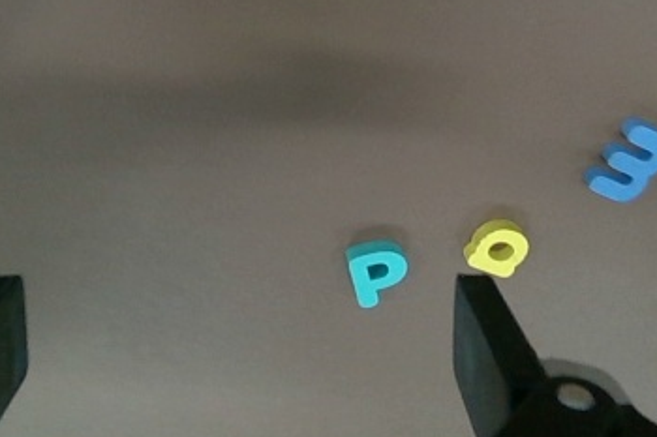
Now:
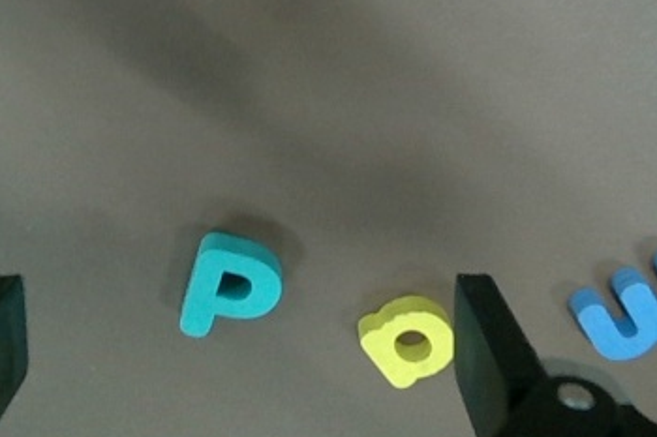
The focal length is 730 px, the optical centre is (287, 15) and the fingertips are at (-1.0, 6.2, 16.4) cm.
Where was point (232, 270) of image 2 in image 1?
[371, 263]
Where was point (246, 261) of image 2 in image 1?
[378, 254]
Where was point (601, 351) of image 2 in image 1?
[615, 200]
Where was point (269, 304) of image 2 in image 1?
[403, 271]
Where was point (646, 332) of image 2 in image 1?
[638, 176]
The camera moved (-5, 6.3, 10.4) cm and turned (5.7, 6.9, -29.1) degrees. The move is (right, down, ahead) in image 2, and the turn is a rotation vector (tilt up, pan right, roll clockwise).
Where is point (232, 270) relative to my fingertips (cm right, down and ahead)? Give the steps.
Same point in image 1: (371, 263)
Lens distortion: small
Corrected for the turn = (371, 263) rotated by (-5.7, -6.9, 29.1) degrees = (133, 333)
Shift in x = 133 - 232 = -99 px
Pixels from centre = 133 - 287 = -154 px
Depth = (focal length · move right - pixels from centre · move ahead) / shift = (730 · (-5) - (-154) · 10.4) / (-99) = (-3650 - (-1601.6)) / (-99) = -2048.4 / (-99) = 20.7 cm
Right of the camera = (x - centre x) · depth / focal length = (232 - 287) · 20.7 / 730 = -1.6 cm
Down from the camera = (y - centre y) · depth / focal length = (270 - 15) · 20.7 / 730 = 7.2 cm
Offset = (right, down, depth) - fingertips = (-1.6, 7.2, 20.7) - (-1.0, 6.2, 16.4) = (-0.6, 1.0, 4.3) cm
Would closing now pinch that exact spot? no
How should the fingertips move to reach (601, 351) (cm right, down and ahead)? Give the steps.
Same point in image 1: (615, 200)
Lens distortion: small
Corrected for the turn = (615, 200) rotated by (-5.7, -6.9, 29.1) degrees = (381, 385)
Shift in x = 381 - 601 = -220 px
Pixels from centre = 381 - 287 = 94 px
Depth = (focal length · move right - pixels from centre · move ahead) / shift = (730 · (-5) - 94 · 10.4) / (-220) = (-3650 - 977.6) / (-220) = -4627.6 / (-220) = 21.0 cm
Right of the camera ≈ 9.1 cm
Down from the camera ≈ 9.8 cm
Offset = (right, down, depth) - fingertips = (9.1, 9.8, 21.0) - (-1.0, 6.2, 16.4) = (10.1, 3.6, 4.6) cm
Would closing now pinch that exact spot? no
